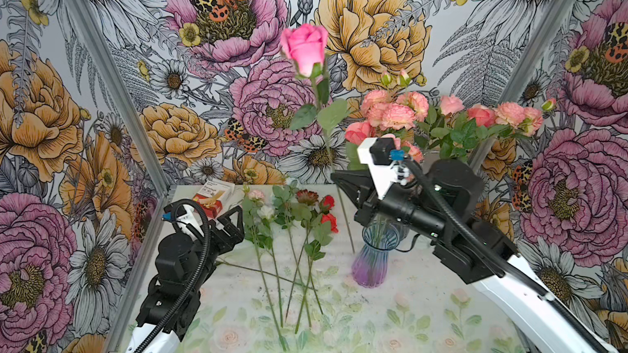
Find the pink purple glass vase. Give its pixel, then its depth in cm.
(370, 266), 87.0 cm
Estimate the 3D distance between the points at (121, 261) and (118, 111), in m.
0.470
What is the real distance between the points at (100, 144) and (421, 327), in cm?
104.6
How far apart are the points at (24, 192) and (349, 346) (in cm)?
83.3
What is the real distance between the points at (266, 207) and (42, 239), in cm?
61.3
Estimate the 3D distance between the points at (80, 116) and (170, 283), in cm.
56.8
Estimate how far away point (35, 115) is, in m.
0.665
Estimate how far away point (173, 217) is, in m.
0.592
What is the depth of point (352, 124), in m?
0.767
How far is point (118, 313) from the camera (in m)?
0.954
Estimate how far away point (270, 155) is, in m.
1.164
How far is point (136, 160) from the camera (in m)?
1.077
